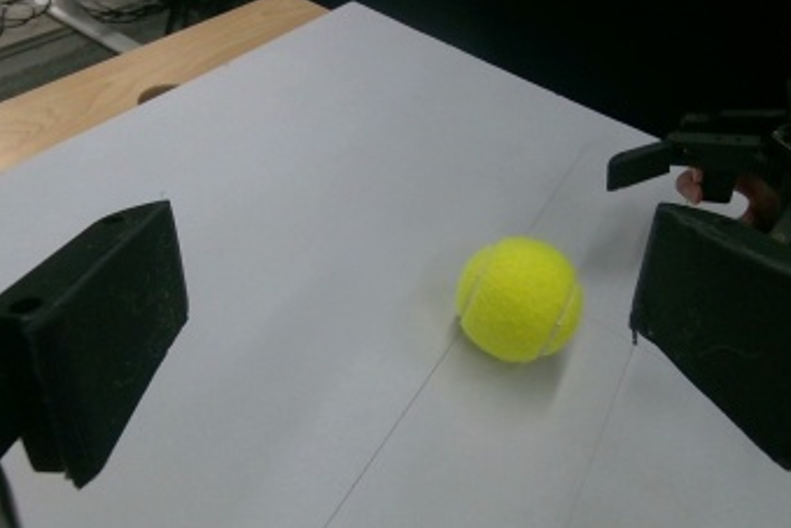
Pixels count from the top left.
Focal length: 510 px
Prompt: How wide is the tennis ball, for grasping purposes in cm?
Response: 6.4

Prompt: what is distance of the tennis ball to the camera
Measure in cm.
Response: 24.8

